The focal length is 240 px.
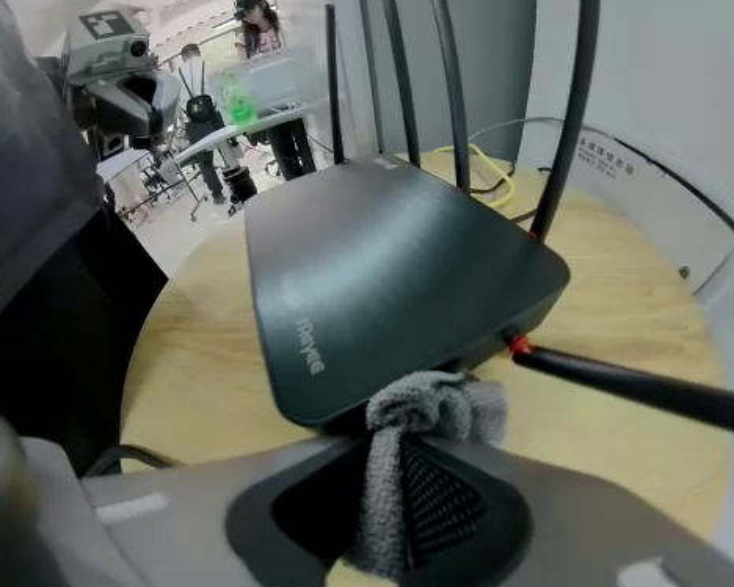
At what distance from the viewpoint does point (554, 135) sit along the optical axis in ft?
0.99

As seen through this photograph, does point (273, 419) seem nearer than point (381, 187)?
Yes

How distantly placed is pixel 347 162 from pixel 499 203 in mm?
176

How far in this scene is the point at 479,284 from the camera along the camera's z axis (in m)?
0.11

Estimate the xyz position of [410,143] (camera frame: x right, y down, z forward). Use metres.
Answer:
(0.045, -0.166, 0.239)

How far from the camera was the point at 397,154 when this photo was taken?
0.39 meters

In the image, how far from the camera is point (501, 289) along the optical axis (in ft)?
0.36

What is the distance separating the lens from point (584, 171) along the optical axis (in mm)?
267

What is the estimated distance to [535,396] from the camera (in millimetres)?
110

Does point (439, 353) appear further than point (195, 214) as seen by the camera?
No

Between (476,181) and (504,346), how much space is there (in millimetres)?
259

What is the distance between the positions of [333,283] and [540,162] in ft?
1.57

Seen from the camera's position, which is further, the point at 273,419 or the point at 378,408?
the point at 273,419

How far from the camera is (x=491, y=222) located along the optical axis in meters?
0.15

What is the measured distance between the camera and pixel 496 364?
0.415 ft

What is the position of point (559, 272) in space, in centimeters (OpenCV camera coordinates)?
(10.9, -1.4, 11.2)

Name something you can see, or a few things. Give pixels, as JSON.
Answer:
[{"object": "grey cloth", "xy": [425, 408]}]

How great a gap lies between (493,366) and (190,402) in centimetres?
20.8
